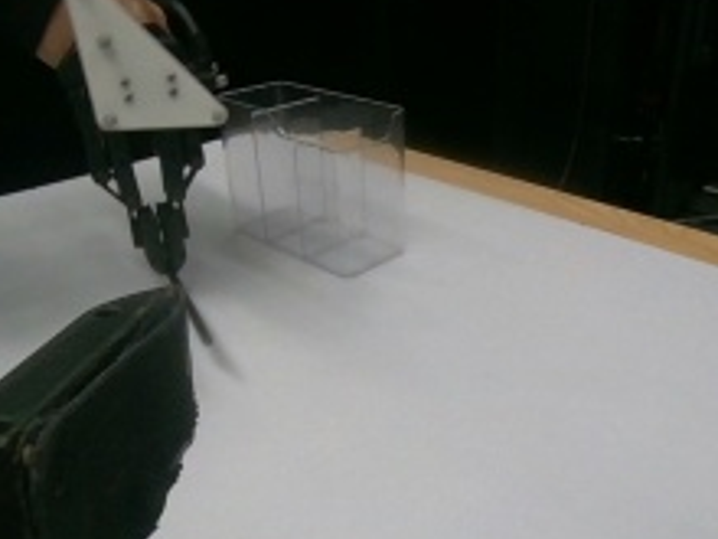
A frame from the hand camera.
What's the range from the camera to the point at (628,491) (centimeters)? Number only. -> 28.3
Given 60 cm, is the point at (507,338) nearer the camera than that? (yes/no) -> Yes
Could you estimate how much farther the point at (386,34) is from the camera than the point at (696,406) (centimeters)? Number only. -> 100.4
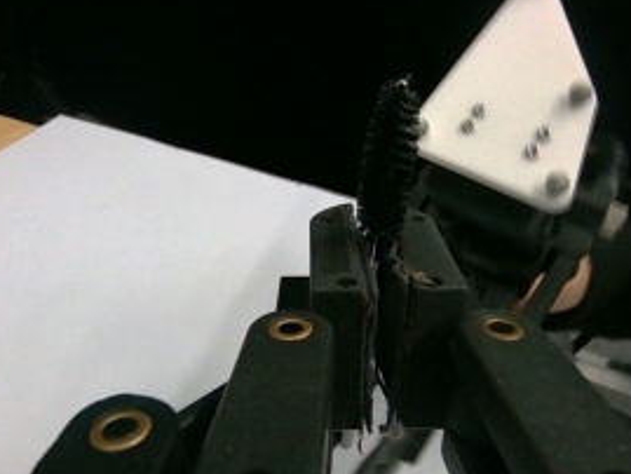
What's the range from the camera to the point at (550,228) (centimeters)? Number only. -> 18.1
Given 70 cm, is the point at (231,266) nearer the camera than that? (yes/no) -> Yes
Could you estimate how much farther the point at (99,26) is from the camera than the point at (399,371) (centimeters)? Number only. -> 103.8
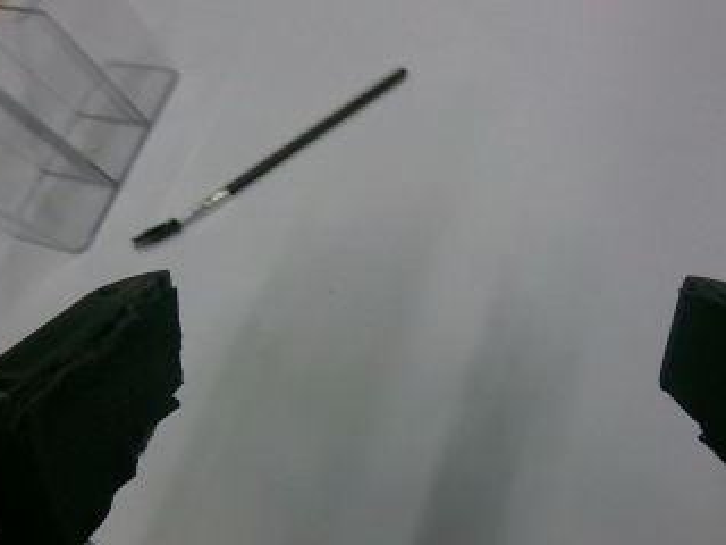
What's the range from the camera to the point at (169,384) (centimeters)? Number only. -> 8.5
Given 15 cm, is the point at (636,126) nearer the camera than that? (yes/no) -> No
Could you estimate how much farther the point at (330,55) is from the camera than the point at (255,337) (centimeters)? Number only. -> 5.5
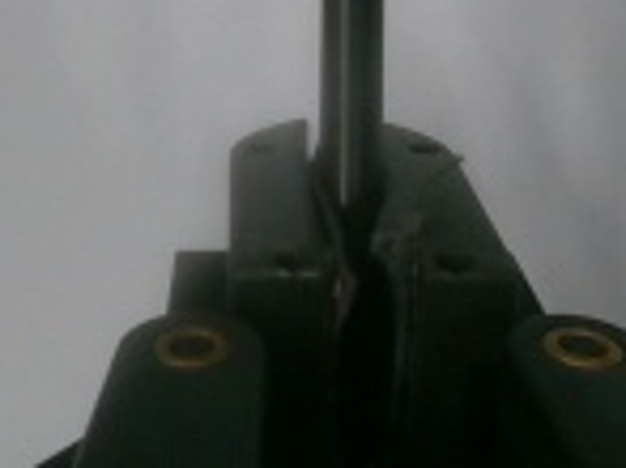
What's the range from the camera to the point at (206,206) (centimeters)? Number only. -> 16.5
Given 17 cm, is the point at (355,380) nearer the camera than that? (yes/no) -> Yes
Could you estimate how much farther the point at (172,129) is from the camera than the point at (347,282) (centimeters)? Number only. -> 7.9
